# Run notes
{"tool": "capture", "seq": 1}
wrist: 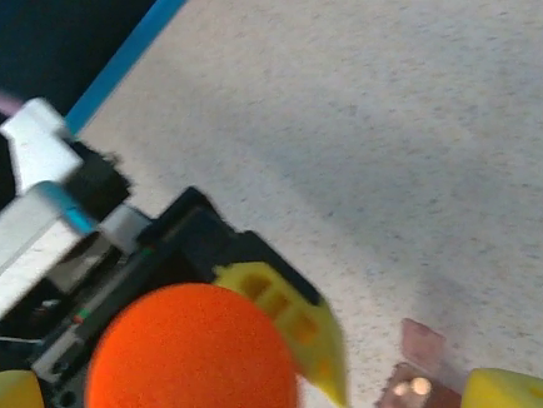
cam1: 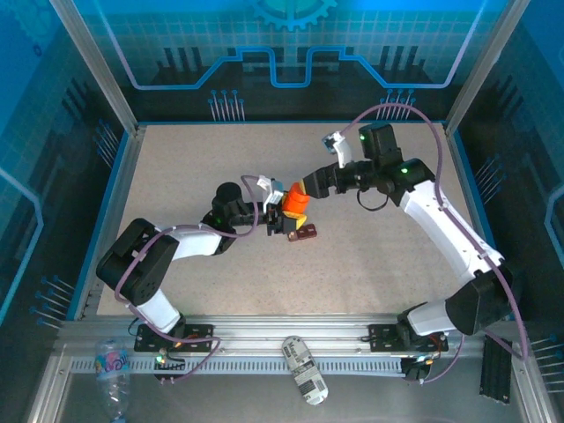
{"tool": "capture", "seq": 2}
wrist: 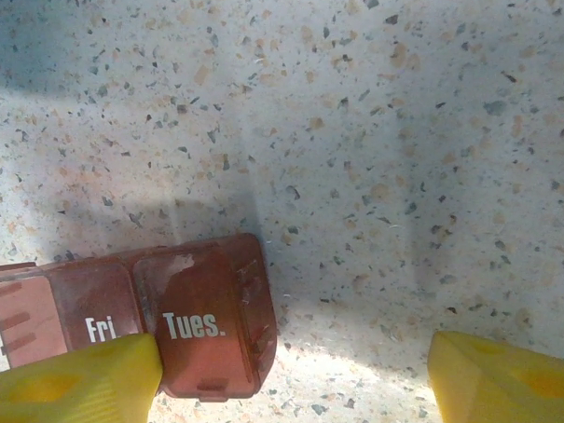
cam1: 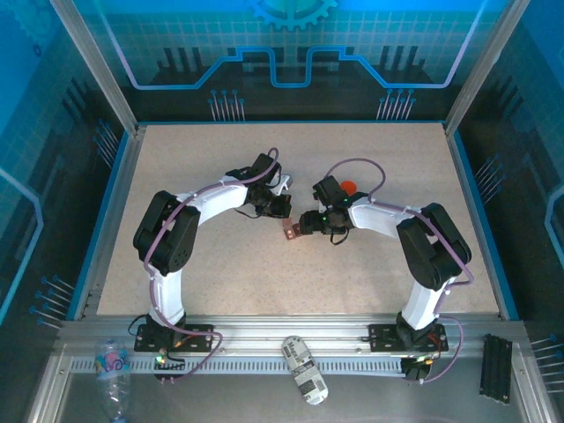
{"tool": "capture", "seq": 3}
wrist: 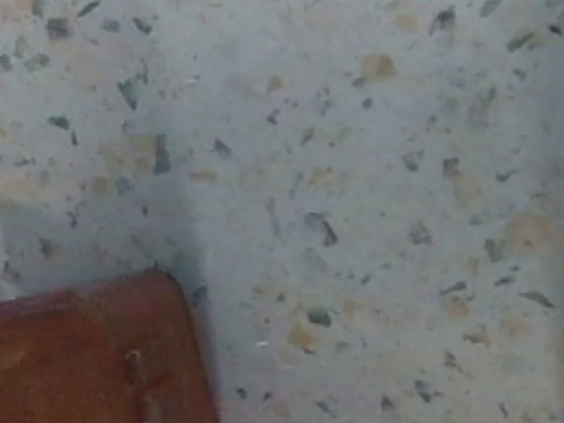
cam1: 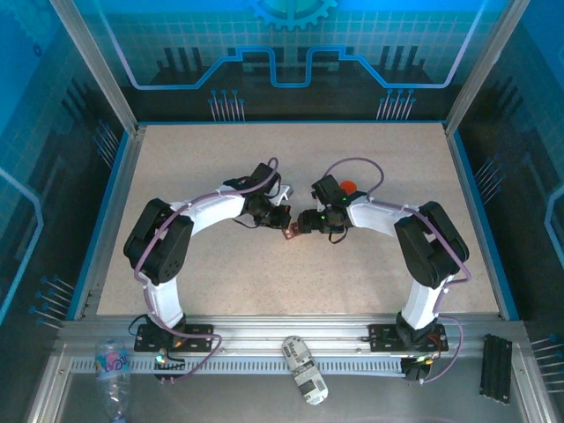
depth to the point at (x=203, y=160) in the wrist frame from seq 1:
52.9 cm.
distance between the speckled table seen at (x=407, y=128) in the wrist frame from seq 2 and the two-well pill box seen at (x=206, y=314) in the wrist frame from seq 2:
6.8 cm.
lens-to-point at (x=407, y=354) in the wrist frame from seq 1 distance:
32.5 cm.
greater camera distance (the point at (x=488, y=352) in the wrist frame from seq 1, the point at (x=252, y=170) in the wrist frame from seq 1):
The point at (x=252, y=170) in the wrist frame from seq 1.
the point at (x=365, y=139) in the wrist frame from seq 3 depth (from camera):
9.8 cm.
